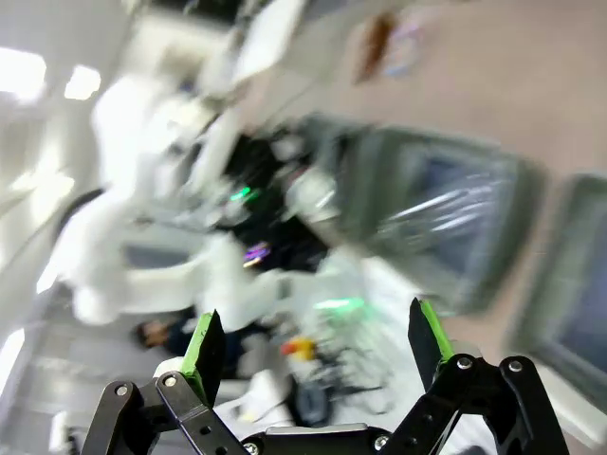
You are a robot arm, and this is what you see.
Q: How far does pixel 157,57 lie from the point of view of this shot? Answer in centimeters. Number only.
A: 403.3
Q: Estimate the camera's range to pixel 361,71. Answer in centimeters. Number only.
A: 85.5
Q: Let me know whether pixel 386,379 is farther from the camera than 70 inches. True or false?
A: false
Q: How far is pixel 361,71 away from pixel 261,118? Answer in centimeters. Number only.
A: 93.0
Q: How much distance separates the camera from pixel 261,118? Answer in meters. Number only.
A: 1.693
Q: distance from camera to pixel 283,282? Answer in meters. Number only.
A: 0.927
